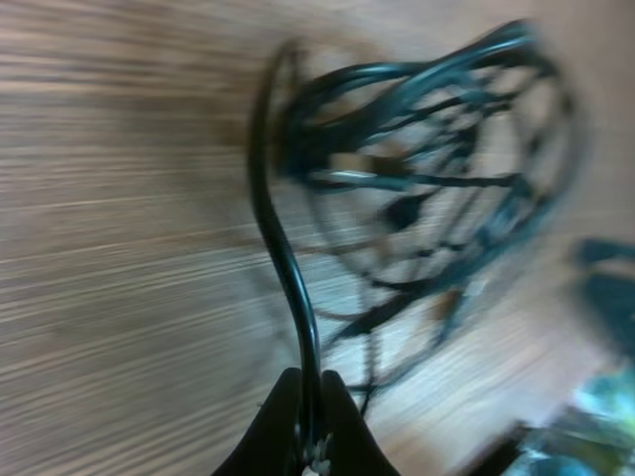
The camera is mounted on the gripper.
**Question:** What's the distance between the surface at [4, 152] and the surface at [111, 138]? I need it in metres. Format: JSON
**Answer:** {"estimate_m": 0.028}

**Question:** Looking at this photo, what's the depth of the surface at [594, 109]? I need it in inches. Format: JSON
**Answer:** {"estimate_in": 14.9}

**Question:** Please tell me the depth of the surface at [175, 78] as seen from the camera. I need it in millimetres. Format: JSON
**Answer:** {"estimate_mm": 138}

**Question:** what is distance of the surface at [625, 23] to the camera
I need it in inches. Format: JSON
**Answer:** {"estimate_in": 14.5}

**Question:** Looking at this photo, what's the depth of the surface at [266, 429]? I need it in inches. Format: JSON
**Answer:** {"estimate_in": 2.6}

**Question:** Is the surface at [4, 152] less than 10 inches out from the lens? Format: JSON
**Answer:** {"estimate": true}

